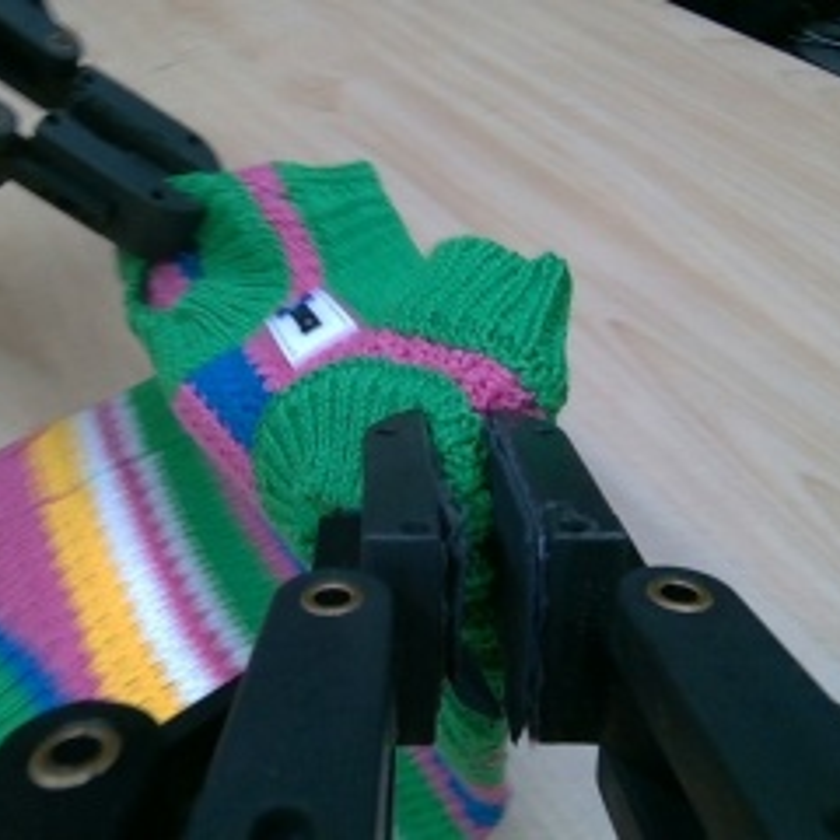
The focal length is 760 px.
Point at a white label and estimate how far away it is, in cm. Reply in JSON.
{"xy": [309, 323], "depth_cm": 15.6}
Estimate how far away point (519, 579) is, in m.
0.08
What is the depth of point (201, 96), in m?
0.36
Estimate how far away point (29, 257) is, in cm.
29.4
